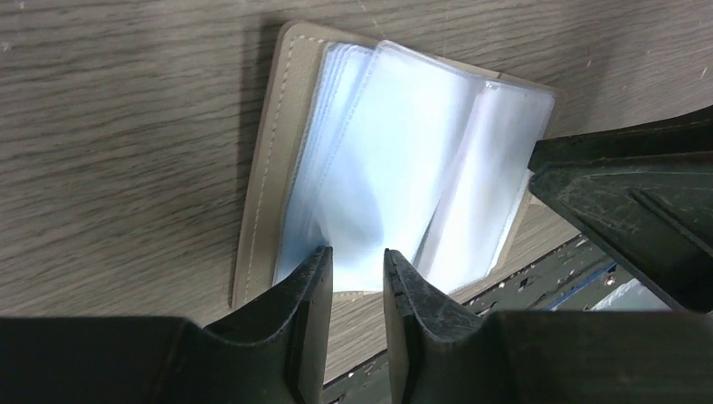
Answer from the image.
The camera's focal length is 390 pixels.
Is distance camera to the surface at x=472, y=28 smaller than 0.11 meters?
no
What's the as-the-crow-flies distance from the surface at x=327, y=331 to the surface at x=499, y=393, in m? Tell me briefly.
Approximately 0.094 meters.
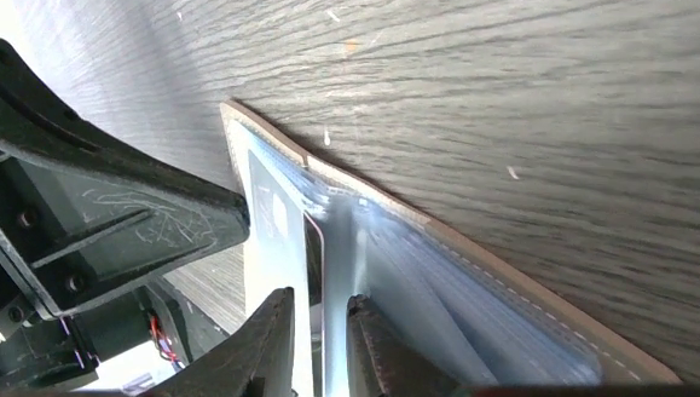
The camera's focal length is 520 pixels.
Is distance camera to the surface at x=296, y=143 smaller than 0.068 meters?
no
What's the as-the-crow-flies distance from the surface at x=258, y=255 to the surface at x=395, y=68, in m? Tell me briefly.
Approximately 0.116 meters.
